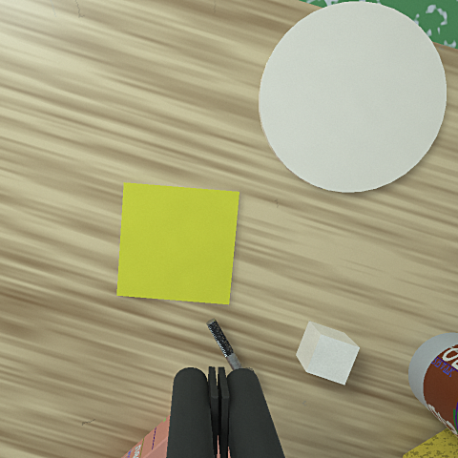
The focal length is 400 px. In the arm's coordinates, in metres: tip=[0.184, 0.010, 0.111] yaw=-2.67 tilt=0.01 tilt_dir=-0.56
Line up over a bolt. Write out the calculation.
Bolt: pixel (224, 344)
Spot straight below the gripper: (208, 326)
Error right in the image ≈ 0.009 m
Error up in the image ≈ -0.009 m
Image right, in the arm's axes = (cos(yaw), sin(yaw)) = (cos(-2.67), sin(-2.67)) = (-0.891, -0.454)
Image up, in the arm's axes = (-sin(yaw), cos(yaw)) = (0.454, -0.891)
Move = error right × image right + error up × image up = 0.009 × (-0.891, -0.454) + (-0.009) × (0.454, -0.891) = (-0.012, 0.004) m
Goal = tip + move = (0.184, 0.010) + (-0.012, 0.004) = (0.172, 0.014) m
Length of the move = √((-0.012)² + 0.004²) = 0.013 m
Lined up before the move (within 0.02 m)? 0.013 < 0.02, so yes
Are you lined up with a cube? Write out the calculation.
Cube: pixel (326, 352)
Spot straight below the gripper: (208, 326)
Error right in the image ≈ 0.059 m
Error up in the image ≈ -0.007 m
Image right, in the arm's axes = (cos(yaw), sin(yaw)) = (cos(-2.67), sin(-2.67)) = (-0.891, -0.454)
Image up, in the arm's axes = (-sin(yaw), cos(yaw)) = (0.454, -0.891)
Move = error right × image right + error up × image up = 0.059 × (-0.891, -0.454) + (-0.007) × (0.454, -0.891) = (-0.056, -0.021) m
Goal = tip + move = (0.184, 0.010) + (-0.056, -0.021) = (0.128, -0.011) m
Length of the move = √((-0.056)² + (-0.021)²) = 0.060 m
Lined up (within 0.02 m)? 0.060 ≥ 0.02, so no
